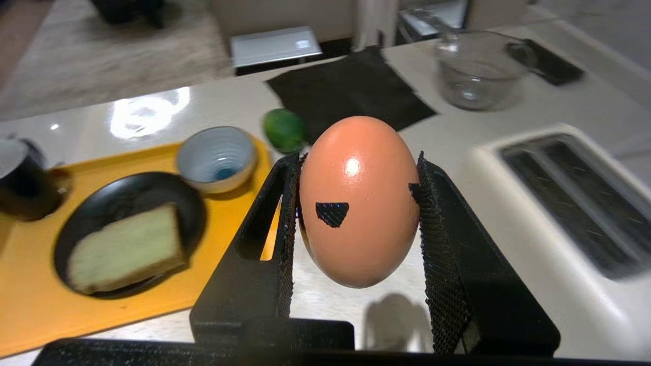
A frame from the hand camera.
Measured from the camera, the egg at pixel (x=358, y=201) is 94 mm away.
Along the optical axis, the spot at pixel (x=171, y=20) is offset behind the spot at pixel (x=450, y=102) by 2092 mm.
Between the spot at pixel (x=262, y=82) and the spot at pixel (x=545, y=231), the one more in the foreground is the spot at pixel (x=545, y=231).
